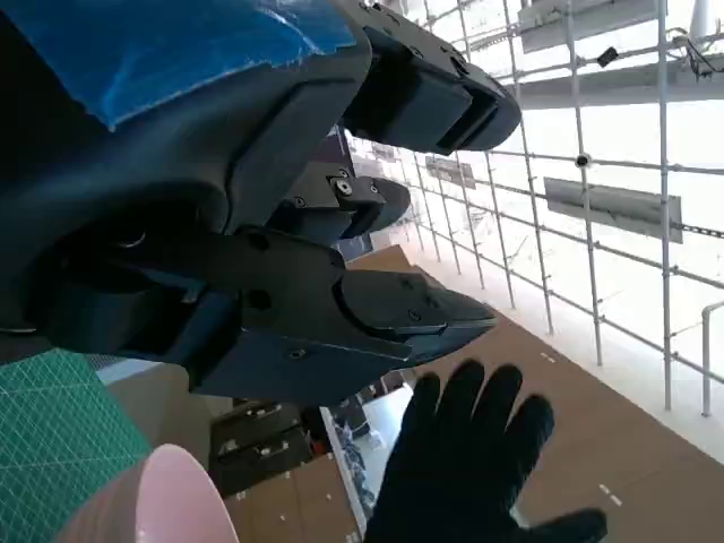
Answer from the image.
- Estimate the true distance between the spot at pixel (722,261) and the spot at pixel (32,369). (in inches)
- roughly 123.9 in
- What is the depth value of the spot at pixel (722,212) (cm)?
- Maybe 237.8 cm.
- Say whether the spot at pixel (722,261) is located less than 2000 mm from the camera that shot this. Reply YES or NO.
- NO.
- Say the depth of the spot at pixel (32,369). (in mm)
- Depth: 332 mm.
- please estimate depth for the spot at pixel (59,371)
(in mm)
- 367 mm, roughly.
